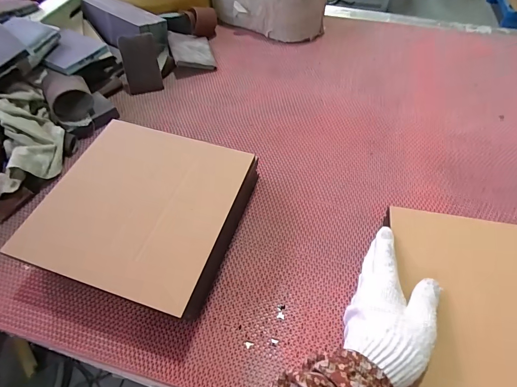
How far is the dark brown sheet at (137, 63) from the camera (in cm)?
64.6
